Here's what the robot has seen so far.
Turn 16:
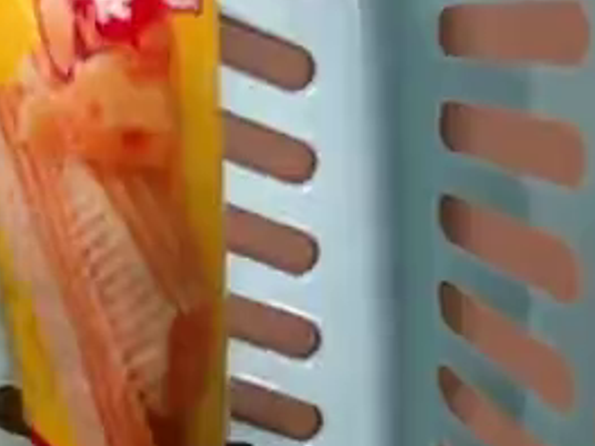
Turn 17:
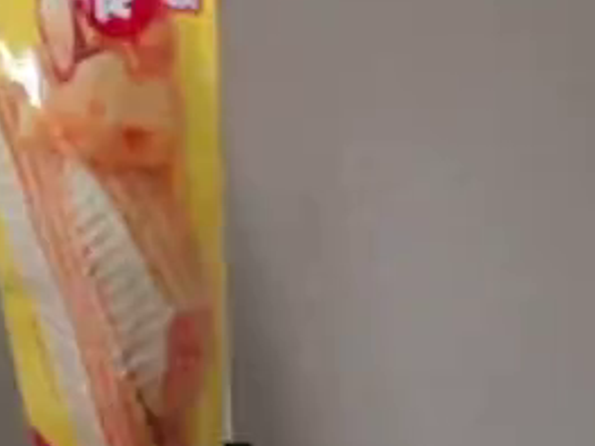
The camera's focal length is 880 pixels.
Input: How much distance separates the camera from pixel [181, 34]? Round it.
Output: 0.08 m
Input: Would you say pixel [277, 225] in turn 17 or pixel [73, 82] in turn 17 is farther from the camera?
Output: pixel [277, 225] in turn 17
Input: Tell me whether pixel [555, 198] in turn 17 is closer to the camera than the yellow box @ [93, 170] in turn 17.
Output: nope
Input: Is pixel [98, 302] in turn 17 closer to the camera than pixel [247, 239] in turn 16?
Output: yep
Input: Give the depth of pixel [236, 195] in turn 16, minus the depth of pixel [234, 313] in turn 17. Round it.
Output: -0.22 m
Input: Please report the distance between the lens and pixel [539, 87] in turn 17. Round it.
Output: 0.39 m
